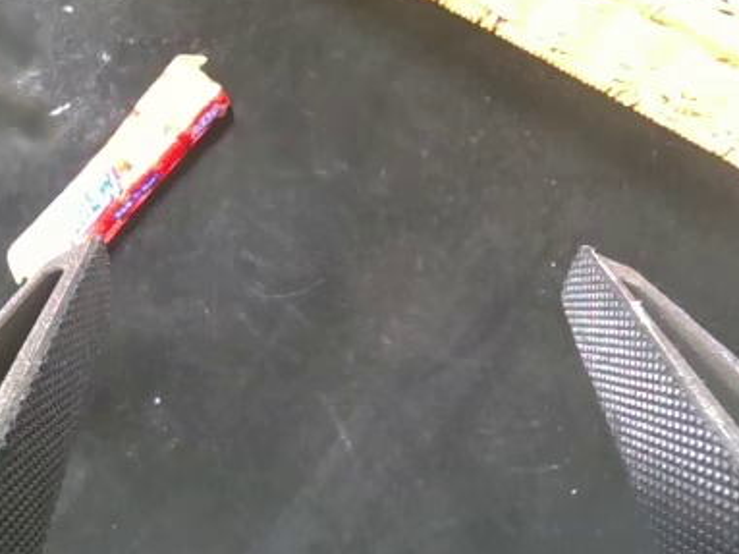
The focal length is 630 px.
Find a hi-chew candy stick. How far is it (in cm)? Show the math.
Pixel: (186, 103)
Opposite edges: (97, 157), (144, 199)
Apparent span = sqrt((144 - 97)^2 + (199 - 157)^2) = 63 px
Real span: about 2.9 cm
Distance from the camera = focal length * real span / apparent span = 630 * 2.9 / 63 = 29.0 cm
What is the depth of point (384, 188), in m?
0.281
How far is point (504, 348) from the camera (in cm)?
26.0
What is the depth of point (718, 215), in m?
0.252
